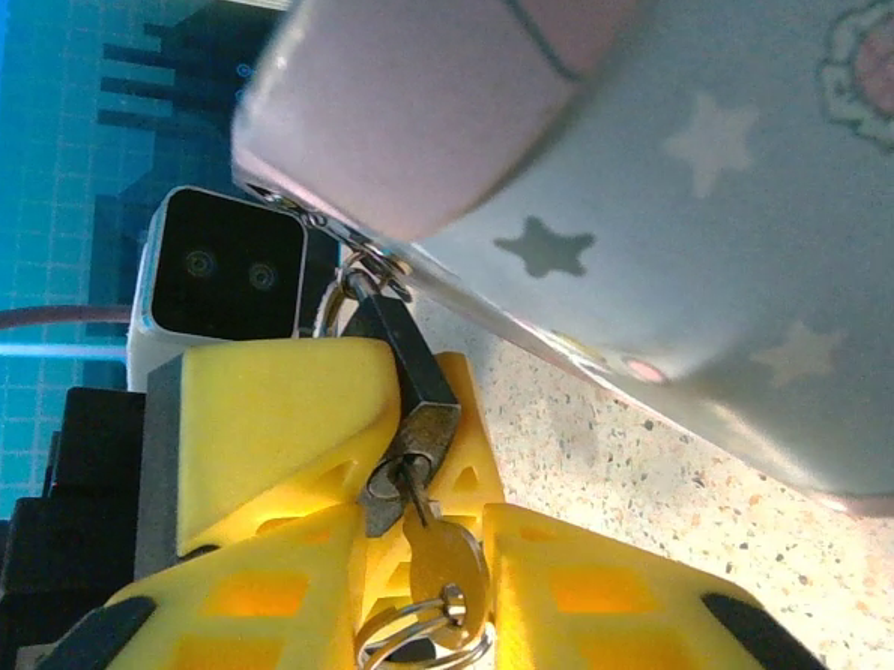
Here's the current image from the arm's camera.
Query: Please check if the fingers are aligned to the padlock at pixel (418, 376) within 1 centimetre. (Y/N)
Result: N
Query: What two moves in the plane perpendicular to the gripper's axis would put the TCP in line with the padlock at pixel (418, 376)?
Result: 0.1 centimetres to the left and 2.5 centimetres up
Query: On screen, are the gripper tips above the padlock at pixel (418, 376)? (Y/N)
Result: N
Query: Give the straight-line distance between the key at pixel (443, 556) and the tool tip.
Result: 0.6 centimetres
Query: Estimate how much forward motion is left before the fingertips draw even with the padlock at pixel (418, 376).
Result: 0.7 centimetres
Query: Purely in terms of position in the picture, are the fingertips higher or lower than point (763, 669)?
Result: higher
